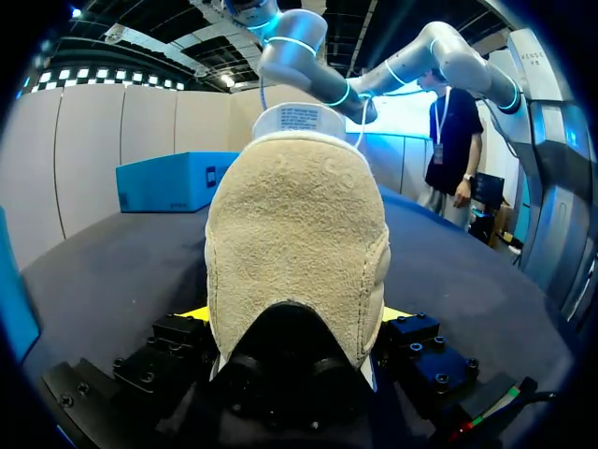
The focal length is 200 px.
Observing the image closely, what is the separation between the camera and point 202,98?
2020 millimetres

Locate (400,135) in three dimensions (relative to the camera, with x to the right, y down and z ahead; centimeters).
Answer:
(97.4, -88.7, 153.4)

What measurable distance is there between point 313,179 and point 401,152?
7.587ft

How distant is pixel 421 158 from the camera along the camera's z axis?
1761mm

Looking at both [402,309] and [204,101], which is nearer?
[402,309]

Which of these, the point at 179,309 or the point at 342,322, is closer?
the point at 342,322

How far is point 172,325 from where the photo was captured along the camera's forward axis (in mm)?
70

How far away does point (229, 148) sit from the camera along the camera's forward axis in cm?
251.0

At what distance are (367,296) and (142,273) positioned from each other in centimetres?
23.8

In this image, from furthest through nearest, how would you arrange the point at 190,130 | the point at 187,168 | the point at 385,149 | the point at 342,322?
1. the point at 190,130
2. the point at 385,149
3. the point at 187,168
4. the point at 342,322

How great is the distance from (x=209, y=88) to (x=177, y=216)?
238.49 inches

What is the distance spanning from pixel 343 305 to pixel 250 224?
1.78 inches

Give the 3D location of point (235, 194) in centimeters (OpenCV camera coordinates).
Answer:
(-2.3, -1.3, 7.2)

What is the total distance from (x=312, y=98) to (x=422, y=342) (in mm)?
2574

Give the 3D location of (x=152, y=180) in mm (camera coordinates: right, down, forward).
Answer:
(-356, -121, 382)

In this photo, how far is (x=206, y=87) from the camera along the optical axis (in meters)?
4.19

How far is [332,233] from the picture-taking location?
7.0 cm

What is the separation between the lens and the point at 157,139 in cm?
176.9

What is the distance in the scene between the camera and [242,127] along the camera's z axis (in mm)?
2386

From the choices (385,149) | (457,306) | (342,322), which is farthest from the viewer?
(385,149)

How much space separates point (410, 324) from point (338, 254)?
54 mm

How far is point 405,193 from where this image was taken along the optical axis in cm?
200.8
